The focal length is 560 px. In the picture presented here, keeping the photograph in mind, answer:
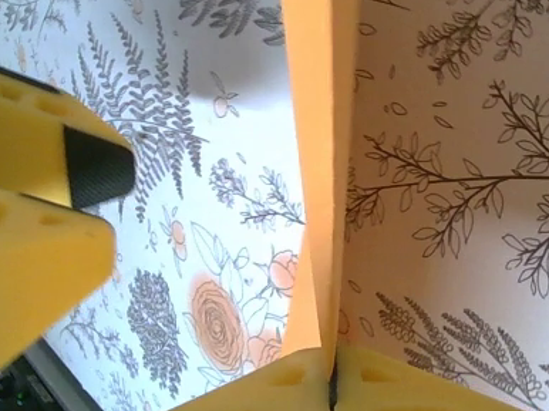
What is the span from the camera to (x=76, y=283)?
0.431ft

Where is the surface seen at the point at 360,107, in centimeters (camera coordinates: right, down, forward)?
(2.4, -2.7, 15.2)

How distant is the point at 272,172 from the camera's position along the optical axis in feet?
0.62

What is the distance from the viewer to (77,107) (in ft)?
0.58

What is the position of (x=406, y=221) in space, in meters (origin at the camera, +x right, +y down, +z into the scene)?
(0.035, 0.004, 0.146)

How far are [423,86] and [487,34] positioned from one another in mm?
21

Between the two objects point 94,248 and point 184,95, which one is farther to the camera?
point 184,95

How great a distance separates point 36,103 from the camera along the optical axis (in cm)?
17.1

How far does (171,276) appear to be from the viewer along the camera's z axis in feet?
0.85

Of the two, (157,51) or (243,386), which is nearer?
(243,386)

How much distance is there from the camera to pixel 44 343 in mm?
454

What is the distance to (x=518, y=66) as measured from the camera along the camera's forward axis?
0.372ft

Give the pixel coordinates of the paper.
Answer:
[319, 34]

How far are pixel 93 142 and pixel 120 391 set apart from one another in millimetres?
211

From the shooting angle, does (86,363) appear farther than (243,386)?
Yes

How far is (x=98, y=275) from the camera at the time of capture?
13.6cm

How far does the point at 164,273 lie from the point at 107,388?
0.13 m

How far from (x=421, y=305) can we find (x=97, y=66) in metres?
0.21
